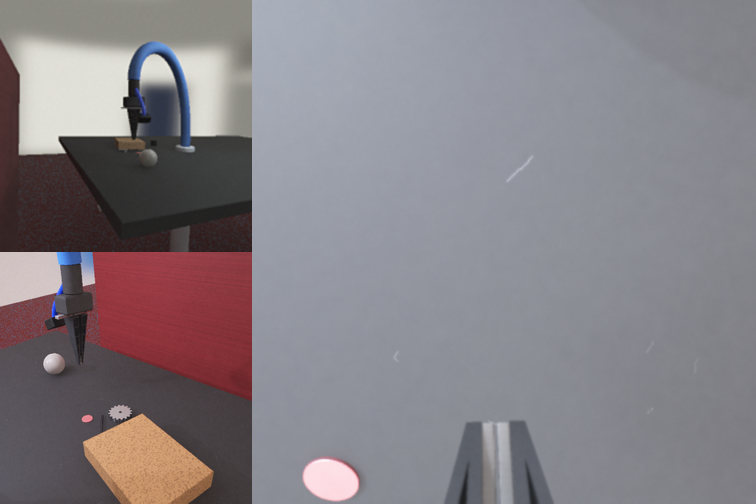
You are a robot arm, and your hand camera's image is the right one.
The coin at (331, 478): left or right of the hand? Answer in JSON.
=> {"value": "left"}
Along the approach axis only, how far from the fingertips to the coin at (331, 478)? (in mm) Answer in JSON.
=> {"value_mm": 76}
